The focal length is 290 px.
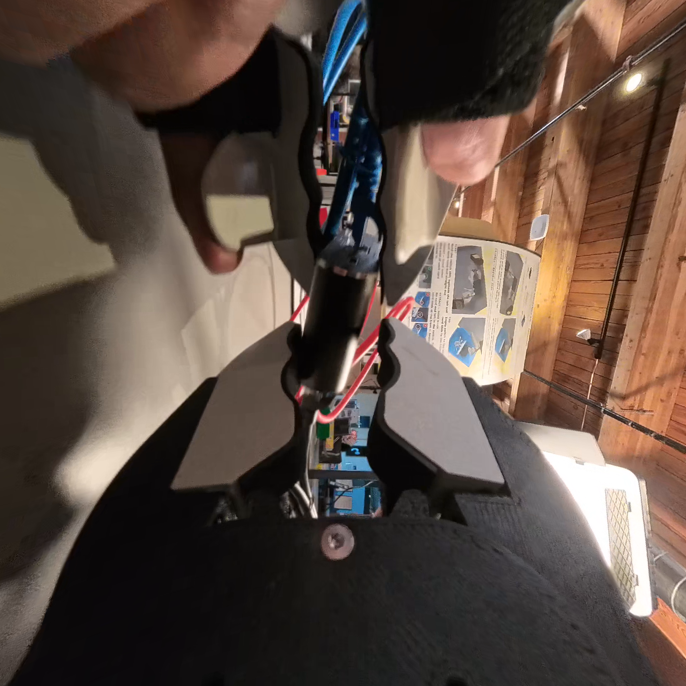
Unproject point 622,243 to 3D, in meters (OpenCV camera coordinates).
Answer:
(2.544, -0.910, 2.622)

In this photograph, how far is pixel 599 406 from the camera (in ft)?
7.13

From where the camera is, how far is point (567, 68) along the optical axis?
2775 mm

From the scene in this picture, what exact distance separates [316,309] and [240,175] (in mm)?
47

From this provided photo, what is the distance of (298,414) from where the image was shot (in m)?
0.08

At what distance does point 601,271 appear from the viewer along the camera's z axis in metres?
2.83

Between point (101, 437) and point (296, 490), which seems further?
point (296, 490)

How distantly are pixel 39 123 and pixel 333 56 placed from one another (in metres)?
0.12

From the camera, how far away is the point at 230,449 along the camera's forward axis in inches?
2.75

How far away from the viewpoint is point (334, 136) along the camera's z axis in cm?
379.7

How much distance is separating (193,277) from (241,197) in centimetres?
6.3

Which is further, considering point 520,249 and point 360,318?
point 520,249

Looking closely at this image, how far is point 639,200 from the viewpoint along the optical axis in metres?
2.49

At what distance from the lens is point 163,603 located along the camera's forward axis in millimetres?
43

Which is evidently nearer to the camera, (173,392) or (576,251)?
(173,392)

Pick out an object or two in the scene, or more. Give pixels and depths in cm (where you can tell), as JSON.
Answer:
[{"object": "wooden wall", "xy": [612, 259], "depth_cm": 271.1}, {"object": "red cord", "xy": [362, 380]}, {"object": "blue cord", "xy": [356, 156]}, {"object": "illustrated poster board", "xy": [479, 308], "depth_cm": 55.8}]

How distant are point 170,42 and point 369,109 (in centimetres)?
5.6

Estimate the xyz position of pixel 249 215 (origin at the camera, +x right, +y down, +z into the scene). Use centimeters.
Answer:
(-3.1, -4.2, 9.5)
